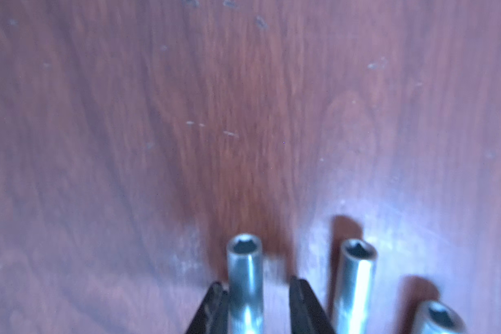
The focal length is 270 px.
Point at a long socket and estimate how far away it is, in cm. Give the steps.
Position in the image: (358, 253)
Endpoints: (333, 299), (369, 304)
Apparent size = √((369 − 333)² + (304 − 299)²) = 36 px
True size ≈ 1.2 cm
Distance from the camera = focal length × true size ÷ apparent size = 270 × 1.2 ÷ 36 = 9.0 cm
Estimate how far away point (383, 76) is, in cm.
8.5
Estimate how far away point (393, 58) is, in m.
0.084
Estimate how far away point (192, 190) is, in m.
0.092
